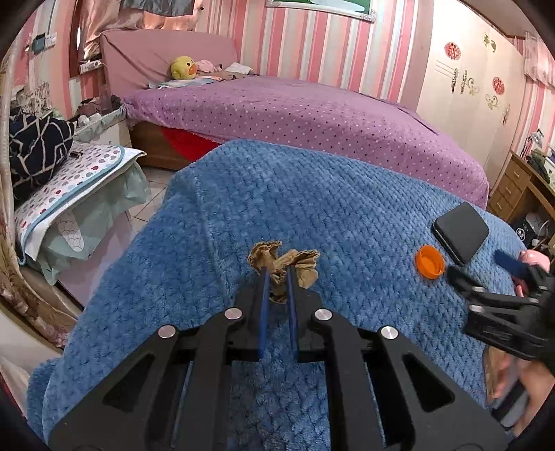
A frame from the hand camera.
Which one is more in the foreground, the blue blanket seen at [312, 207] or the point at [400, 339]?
point at [400, 339]

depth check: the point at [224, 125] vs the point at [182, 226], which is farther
point at [224, 125]

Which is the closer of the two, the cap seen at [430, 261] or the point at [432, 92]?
cap seen at [430, 261]

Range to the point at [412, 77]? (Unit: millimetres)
1676

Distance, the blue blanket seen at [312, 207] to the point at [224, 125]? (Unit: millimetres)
791

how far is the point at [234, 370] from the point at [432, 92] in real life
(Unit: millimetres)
2493

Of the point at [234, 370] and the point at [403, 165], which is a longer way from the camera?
point at [403, 165]

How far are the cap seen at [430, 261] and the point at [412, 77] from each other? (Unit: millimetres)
2634

